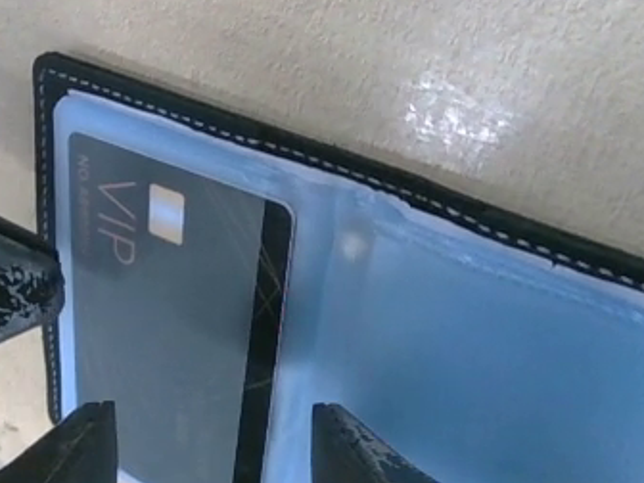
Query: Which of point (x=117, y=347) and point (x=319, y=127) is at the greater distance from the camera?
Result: Point (x=117, y=347).
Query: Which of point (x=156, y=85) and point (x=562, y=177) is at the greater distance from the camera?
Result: Point (x=156, y=85).
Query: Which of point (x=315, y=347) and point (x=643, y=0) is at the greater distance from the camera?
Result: Point (x=315, y=347).
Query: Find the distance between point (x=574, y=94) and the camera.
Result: Around 0.124 metres.
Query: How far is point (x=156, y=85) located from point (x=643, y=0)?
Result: Around 0.088 metres.
